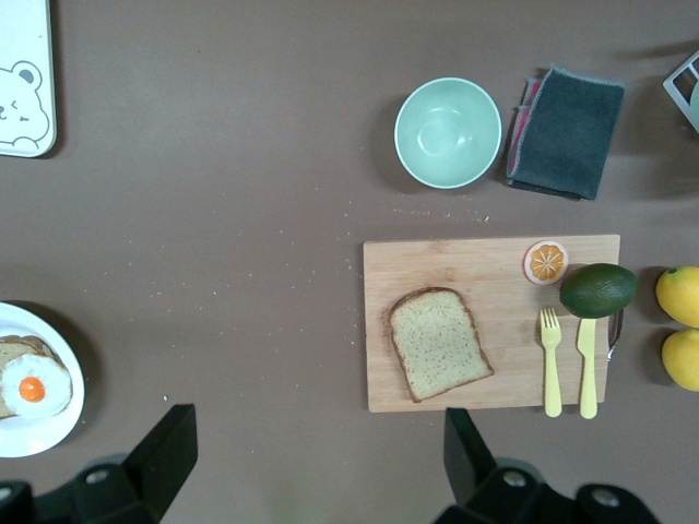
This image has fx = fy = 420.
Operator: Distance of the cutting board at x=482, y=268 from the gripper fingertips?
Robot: Approx. 16.5 in
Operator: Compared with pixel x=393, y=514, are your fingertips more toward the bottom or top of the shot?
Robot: Top
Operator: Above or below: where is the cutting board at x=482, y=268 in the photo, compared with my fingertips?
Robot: Above
